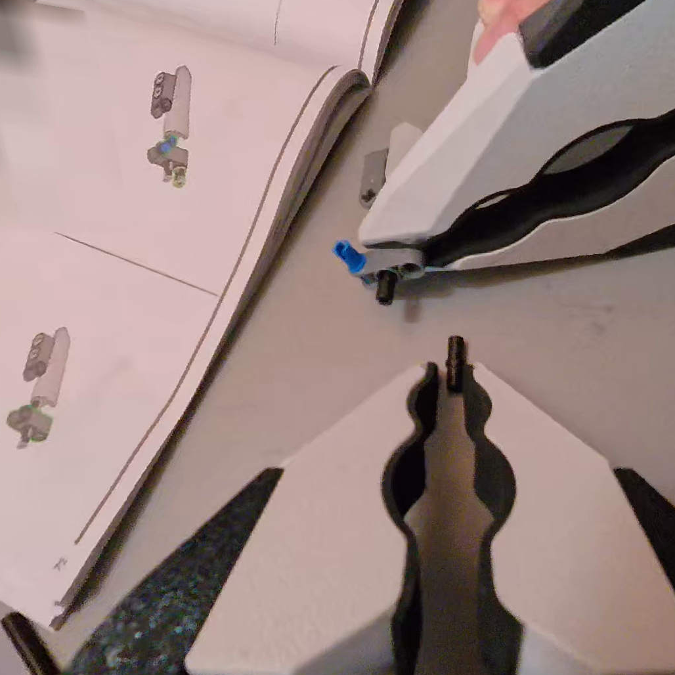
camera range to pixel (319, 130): 18.6 cm.
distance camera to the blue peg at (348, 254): 15.3 cm.
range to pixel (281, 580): 7.4 cm.
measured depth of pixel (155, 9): 24.1 cm.
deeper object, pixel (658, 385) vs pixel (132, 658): Pixel (658, 385).
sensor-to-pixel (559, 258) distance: 15.6 cm.
